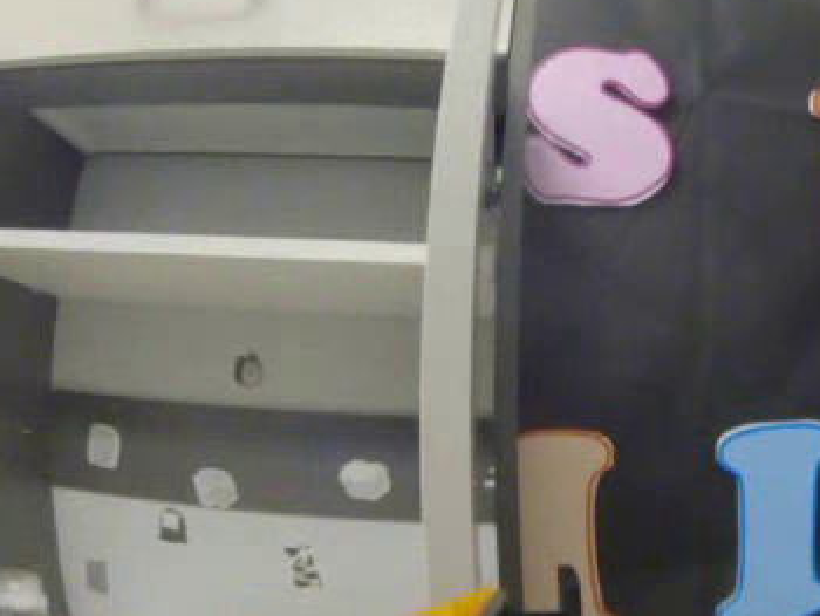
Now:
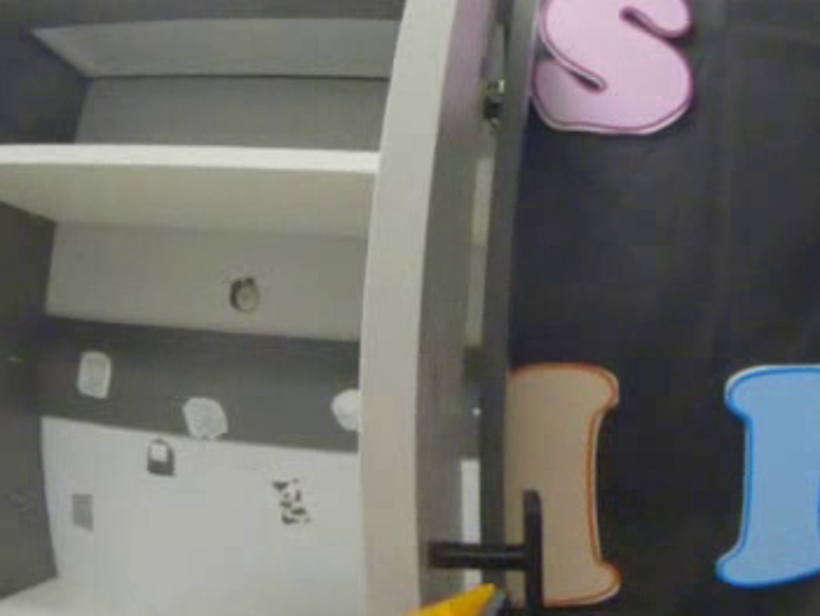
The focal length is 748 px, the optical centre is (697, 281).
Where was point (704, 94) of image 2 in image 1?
[684, 163]
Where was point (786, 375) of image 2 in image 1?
[774, 431]
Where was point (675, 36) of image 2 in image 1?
[656, 106]
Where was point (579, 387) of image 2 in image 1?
[576, 451]
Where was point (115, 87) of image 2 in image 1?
[111, 163]
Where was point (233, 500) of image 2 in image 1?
[245, 565]
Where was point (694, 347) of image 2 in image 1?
[685, 408]
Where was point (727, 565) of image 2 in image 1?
[725, 612]
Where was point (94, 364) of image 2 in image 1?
[103, 436]
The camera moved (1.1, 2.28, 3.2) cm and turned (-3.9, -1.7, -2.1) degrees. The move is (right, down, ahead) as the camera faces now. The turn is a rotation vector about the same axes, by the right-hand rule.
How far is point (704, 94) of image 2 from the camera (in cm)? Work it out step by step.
In image 1: (684, 163)
Lens distortion: too large to triangulate
Estimated depth ≈ 87.2 cm
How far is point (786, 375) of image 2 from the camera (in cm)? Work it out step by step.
In image 1: (774, 431)
Lens distortion: too large to triangulate
Estimated depth ≈ 86.1 cm
